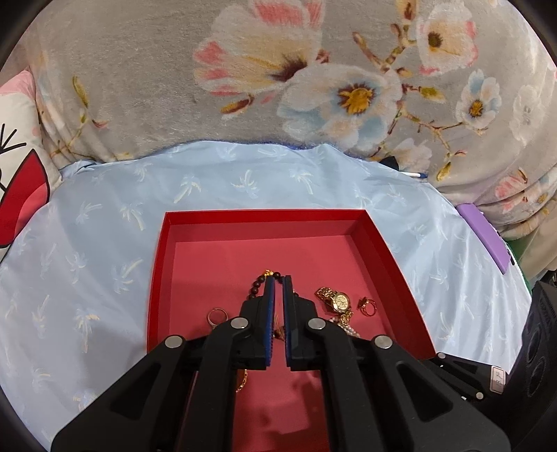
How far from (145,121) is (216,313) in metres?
0.325

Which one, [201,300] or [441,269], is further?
[441,269]

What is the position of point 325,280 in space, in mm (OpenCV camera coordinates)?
(54, 63, 237)

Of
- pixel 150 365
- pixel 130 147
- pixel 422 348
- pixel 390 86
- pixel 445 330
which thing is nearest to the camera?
pixel 150 365

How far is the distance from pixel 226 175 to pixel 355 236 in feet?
0.672

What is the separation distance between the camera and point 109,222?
0.221m

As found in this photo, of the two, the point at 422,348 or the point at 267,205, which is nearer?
the point at 422,348

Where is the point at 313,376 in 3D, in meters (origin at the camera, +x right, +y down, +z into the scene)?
(0.032, 0.140, 0.160)

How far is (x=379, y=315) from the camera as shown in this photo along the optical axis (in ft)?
0.695

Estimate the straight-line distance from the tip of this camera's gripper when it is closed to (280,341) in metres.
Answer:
0.090

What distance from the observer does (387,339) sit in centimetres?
6.4

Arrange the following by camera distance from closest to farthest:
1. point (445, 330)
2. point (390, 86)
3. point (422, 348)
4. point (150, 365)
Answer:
point (150, 365), point (422, 348), point (445, 330), point (390, 86)

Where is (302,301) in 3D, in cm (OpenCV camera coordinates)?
(1.1, 3.6, 9.6)

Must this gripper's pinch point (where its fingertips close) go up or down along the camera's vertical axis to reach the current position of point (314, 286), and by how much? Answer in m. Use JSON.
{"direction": "down", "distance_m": 0.033}

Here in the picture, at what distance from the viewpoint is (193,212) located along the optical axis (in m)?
0.212

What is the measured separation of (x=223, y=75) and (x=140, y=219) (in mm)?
234

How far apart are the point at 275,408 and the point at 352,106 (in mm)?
424

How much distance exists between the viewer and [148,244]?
0.221 m

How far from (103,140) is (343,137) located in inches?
18.32

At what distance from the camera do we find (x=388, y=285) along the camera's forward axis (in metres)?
0.214

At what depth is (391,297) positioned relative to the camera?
0.680 ft

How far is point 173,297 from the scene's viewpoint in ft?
0.625

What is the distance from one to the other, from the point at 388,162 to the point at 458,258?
0.865 feet

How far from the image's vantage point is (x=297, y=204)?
29.2 centimetres

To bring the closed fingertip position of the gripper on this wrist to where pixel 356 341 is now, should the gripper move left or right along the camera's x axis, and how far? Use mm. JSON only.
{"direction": "right", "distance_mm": 31}

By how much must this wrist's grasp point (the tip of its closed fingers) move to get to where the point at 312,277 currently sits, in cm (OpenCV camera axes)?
(3.8, 2.4, 10.6)

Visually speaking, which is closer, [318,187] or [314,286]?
[314,286]
